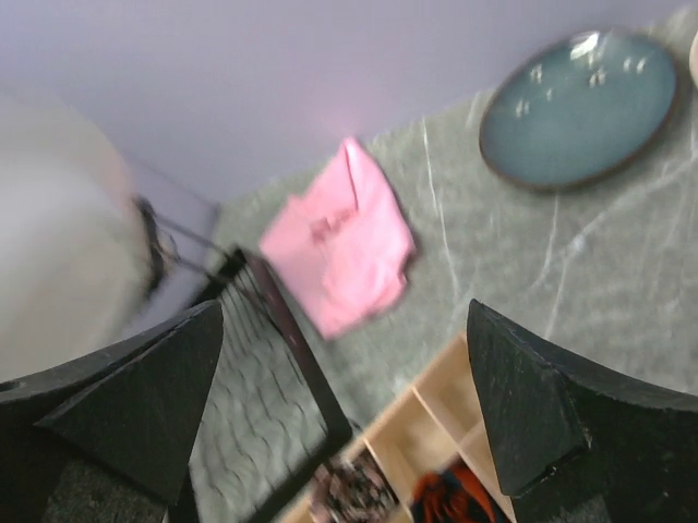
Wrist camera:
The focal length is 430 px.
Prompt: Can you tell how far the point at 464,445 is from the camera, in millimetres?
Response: 381

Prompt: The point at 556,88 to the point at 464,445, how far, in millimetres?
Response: 434

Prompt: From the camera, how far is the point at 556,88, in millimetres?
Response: 529

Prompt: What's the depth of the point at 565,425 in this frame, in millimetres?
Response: 76

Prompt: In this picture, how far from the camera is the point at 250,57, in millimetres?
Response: 627

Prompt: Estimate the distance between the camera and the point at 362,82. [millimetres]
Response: 641

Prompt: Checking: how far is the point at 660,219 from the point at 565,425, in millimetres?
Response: 420

